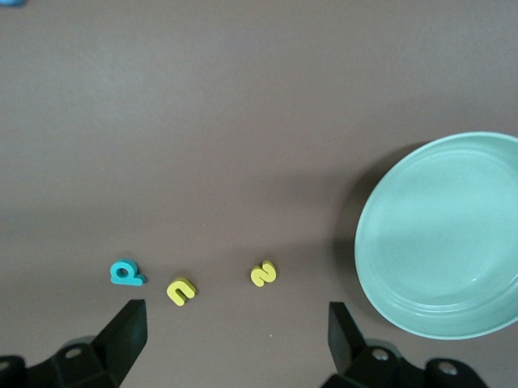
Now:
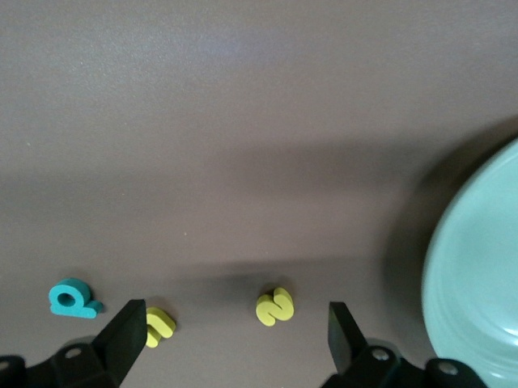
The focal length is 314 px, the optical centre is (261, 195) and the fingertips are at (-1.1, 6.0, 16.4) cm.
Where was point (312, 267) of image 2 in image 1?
[287, 245]
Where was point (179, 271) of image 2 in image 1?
[198, 252]
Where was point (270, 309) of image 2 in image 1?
[260, 274]
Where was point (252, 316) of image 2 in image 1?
[248, 279]
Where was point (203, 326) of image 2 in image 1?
[215, 288]
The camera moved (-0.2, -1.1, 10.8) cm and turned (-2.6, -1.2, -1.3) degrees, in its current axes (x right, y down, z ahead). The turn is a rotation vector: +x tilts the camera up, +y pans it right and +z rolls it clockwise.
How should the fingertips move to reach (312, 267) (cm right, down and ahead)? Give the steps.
Match in image 1: (287, 245)
Lens distortion: small
With the camera's turn undone = (287, 245) rotated by (2.6, 1.2, 1.3) degrees = (292, 231)
Disparity in y = 231 − 267 = -36 px
Pixels from centre = 231 − 195 = 36 px
Depth = (focal length × move down − pixels from centre × move ahead) ÷ disparity = (314 × (-1.1) − 36 × 10.8) ÷ (-36) = (-345.4 − 388.8) ÷ (-36) = -734.2 ÷ (-36) = 20.4 cm
Right of the camera = (x − centre x) × depth ÷ focal length = (312 − 261) × 20.4 ÷ 314 = 3.3 cm
Down from the camera = (y − centre y) × depth ÷ focal length = (267 − 195) × 20.4 ÷ 314 = 4.7 cm
From the fingertips = (right, down, depth) − fingertips = (3.3, 4.7, 20.4) − (-1.1, 6.0, 16.4) = (4.4, -1.3, 4.0) cm
If I closed now, would that point be between the fingertips? no
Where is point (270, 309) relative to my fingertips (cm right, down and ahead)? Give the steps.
Match in image 1: (260, 274)
Lens distortion: small
With the camera's turn undone = (260, 274) rotated by (2.6, 1.2, 1.3) degrees = (265, 259)
Disparity in y = 259 − 309 = -50 px
Pixels from centre = 259 − 195 = 64 px
Depth = (focal length × move down − pixels from centre × move ahead) ÷ disparity = (314 × (-1.1) − 64 × 10.8) ÷ (-50) = (-345.4 − 691.2) ÷ (-50) = -1036.6 ÷ (-50) = 20.7 cm
Right of the camera = (x − centre x) × depth ÷ focal length = (270 − 261) × 20.7 ÷ 314 = 0.6 cm
Down from the camera = (y − centre y) × depth ÷ focal length = (309 − 195) × 20.7 ÷ 314 = 7.5 cm
From the fingertips = (right, down, depth) − fingertips = (0.6, 7.5, 20.7) − (-1.1, 6.0, 16.4) = (1.7, 1.5, 4.3) cm
If I closed now, would that point be between the fingertips? no
